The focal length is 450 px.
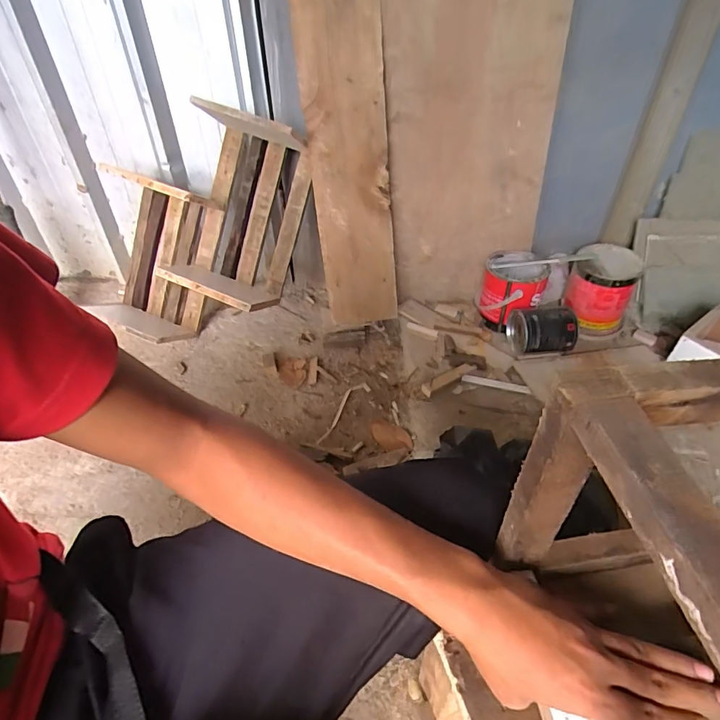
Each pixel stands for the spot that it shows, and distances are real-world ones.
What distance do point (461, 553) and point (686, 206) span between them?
1.26m

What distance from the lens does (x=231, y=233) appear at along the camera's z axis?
1199 millimetres

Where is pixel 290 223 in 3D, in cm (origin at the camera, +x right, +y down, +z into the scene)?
(-17.5, -34.5, 113.0)

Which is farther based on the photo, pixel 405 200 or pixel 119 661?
pixel 405 200

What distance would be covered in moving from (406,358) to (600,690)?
855mm

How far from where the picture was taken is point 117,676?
322 millimetres

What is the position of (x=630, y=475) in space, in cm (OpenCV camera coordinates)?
(11.9, 5.1, 19.7)

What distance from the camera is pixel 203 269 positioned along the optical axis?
1180mm

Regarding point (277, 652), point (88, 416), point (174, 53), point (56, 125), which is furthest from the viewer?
point (56, 125)

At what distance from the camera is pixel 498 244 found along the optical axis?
1.27 meters

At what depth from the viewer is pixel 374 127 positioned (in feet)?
3.35

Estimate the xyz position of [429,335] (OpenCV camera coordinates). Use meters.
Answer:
(0.177, -0.063, 1.130)

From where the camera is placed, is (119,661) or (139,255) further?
(139,255)

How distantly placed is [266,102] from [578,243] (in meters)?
0.90

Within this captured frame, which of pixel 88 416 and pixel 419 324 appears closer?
pixel 88 416

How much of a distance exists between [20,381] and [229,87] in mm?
1055

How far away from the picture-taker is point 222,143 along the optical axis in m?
1.12

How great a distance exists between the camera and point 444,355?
1.08 meters

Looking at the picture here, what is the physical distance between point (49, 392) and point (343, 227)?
93.3 centimetres

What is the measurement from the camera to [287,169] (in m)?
1.14

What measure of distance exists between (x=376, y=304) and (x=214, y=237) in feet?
1.51

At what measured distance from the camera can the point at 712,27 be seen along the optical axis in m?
0.94

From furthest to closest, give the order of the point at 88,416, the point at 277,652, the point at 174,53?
the point at 174,53, the point at 277,652, the point at 88,416
